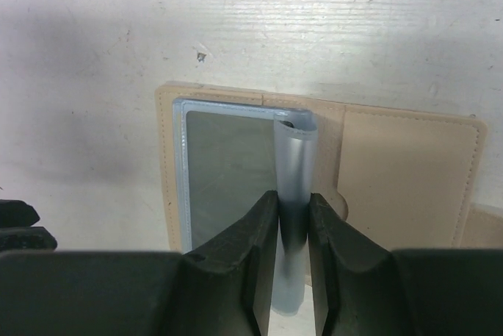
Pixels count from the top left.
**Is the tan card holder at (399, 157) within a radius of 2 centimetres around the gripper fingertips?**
No.

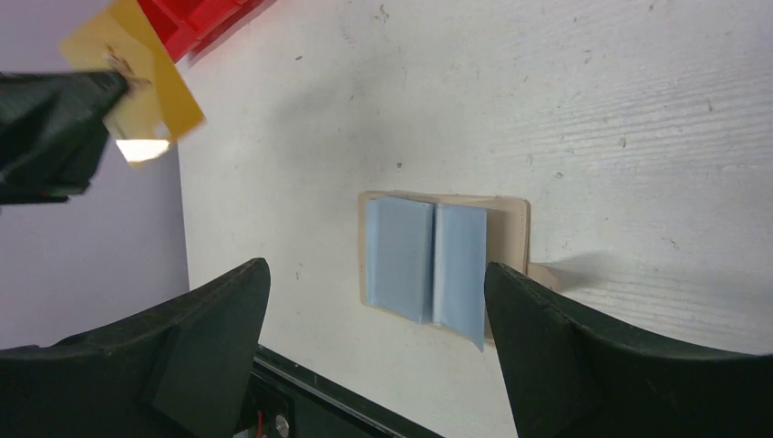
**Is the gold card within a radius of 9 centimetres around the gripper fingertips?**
No.

